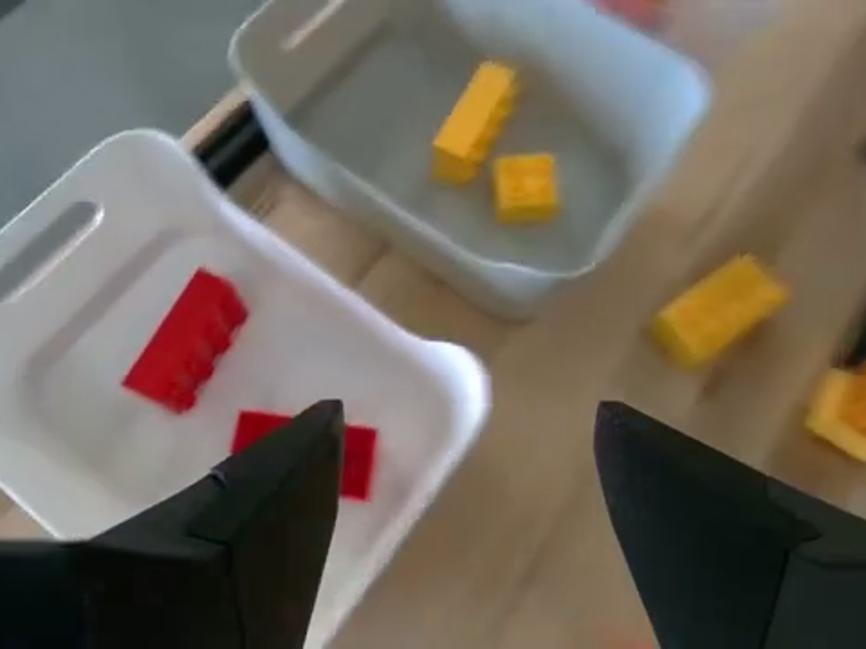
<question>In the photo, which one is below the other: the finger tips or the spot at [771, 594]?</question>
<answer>The spot at [771, 594]</answer>
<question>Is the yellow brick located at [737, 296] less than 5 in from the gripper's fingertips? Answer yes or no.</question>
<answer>No</answer>
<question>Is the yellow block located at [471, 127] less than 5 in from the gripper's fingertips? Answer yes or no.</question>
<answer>No</answer>
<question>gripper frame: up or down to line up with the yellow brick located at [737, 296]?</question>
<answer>Down</answer>
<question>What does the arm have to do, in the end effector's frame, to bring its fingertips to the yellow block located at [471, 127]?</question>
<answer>0.5 in to the right, 2.0 in up, 9.1 in forward</answer>
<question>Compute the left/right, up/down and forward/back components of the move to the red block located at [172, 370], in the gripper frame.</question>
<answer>4.9 in to the left, 2.0 in down, 5.5 in forward</answer>
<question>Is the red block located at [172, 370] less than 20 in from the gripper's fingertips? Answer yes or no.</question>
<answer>Yes</answer>
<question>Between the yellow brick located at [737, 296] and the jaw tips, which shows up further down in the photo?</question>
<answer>The jaw tips</answer>
